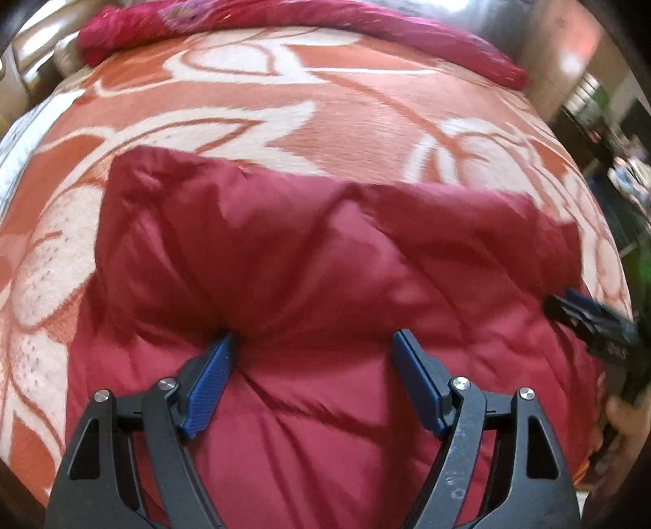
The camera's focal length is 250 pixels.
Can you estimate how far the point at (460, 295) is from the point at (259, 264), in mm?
106 millimetres.

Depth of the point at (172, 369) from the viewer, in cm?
9.5 centimetres.

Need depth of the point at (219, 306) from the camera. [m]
0.106 metres.

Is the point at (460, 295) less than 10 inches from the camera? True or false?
True.

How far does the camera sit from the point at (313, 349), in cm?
11.2 centimetres.

